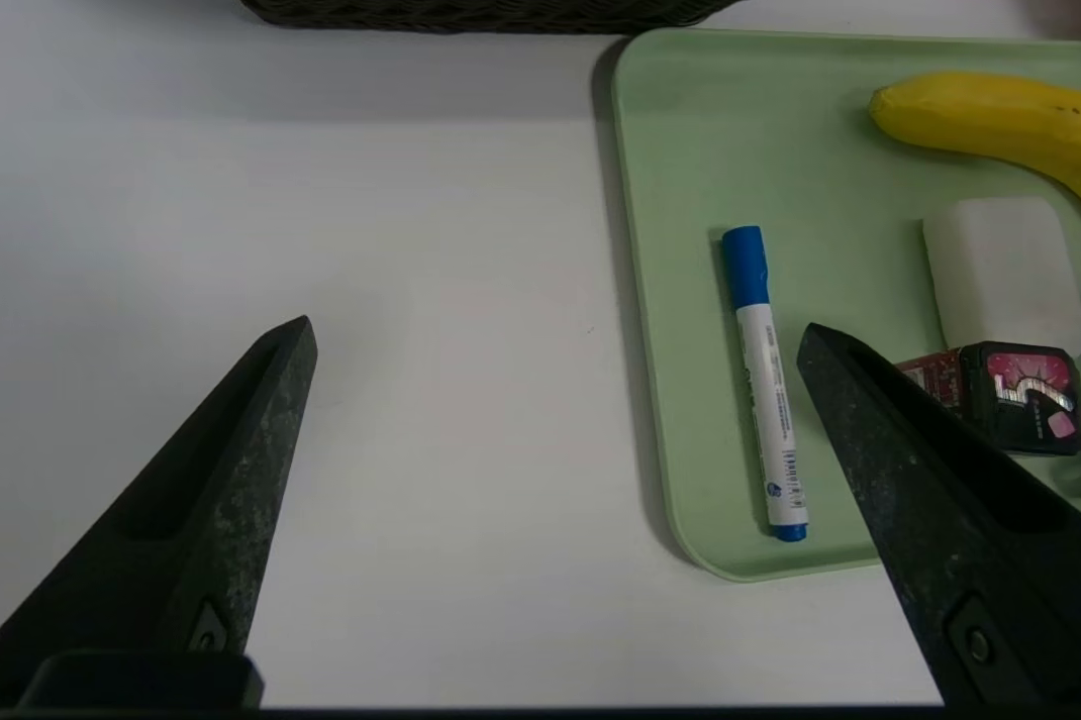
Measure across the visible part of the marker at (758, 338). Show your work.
Real size ≈ 14.4 cm
Edges: (739, 228), (793, 541)
Apparent size = √((793 - 739)² + (541 - 228)²) = 318 px
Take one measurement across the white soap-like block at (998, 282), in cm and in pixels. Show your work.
Real size ≈ 6.7 cm
Edges: (936, 294), (1072, 269)
Apparent size = √((1072 - 936)² + (294 - 269)²) = 138 px
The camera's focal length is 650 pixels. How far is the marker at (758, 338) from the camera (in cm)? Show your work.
Depth = focal length · real size / apparent size = 650 · 14.4 / 318 = 29.4 cm
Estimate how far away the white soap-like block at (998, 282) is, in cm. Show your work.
Depth = focal length · real size / apparent size = 650 · 6.7 / 138 = 31.6 cm
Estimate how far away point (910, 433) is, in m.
0.093
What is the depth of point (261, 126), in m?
0.295
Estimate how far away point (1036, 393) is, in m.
0.237
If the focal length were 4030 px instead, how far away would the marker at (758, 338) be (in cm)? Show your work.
Depth = focal length · real size / apparent size = 4030 · 14.4 / 318 = 182.5 cm
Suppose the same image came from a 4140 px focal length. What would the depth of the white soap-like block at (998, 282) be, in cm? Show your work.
Depth = focal length · real size / apparent size = 4140 · 6.7 / 138 = 201.0 cm
